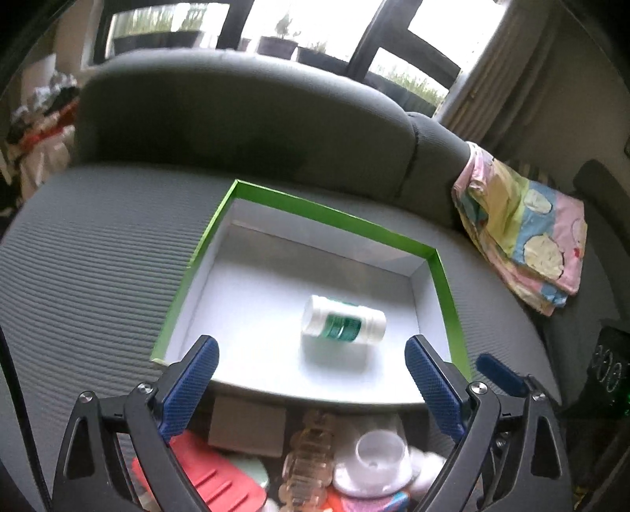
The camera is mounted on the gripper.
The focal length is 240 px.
<question>What's the camera's distance to the spot at column 316, row 179 in cm? Roughly is fine. Spell it out.</question>
<answer>Forty-six centimetres.</answer>
<question>Checking: how far is the spot at column 321, row 276 from my camera right now in cm? Roughly is fine. Spell it out.</question>
<answer>Thirty centimetres.</answer>
<question>which one closer to camera, the spot at column 252, row 365 or the spot at column 383, row 466?</question>
<answer>The spot at column 383, row 466.</answer>
<question>Determine whether the spot at column 394, row 255 is positioned farther from the camera than the spot at column 514, row 321.</question>
<answer>No.</answer>
<question>Give the depth of the spot at column 288, row 148 relative to the camera. Answer in cm. Roughly is fine. Spell it out.</question>
<answer>Forty-two centimetres.</answer>
<question>How far is the spot at column 383, row 466 away from the spot at column 394, row 255 in cm? Roughly is fine. Spell it out.</question>
<answer>Twenty-six centimetres.</answer>
<question>Find the real distance, not the image one, between the spot at column 252, row 365 and the spot at column 321, row 276. Answer in cm. Roughly is fine. Spell it out.</question>
<answer>Fourteen centimetres.</answer>
<question>what's the real distance the spot at column 288, row 148 to the spot at column 316, row 179
Answer in cm. Roughly is fine. Spell it out.</question>
<answer>Nine centimetres.</answer>
